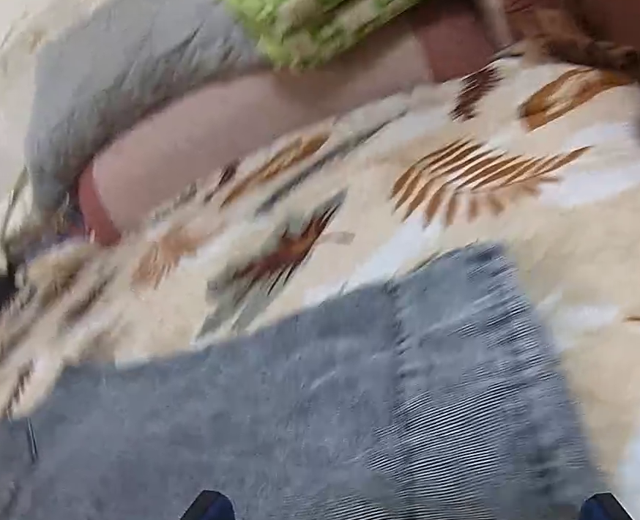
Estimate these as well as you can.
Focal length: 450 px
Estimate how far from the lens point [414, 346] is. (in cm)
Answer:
20.2 centimeters
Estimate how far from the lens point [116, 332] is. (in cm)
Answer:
46.6 centimeters
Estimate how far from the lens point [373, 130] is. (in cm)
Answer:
55.4 centimeters
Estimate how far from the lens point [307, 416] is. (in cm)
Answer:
20.9 centimeters
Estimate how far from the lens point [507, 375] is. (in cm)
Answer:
16.2 centimeters
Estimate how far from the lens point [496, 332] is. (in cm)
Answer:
18.0 centimeters
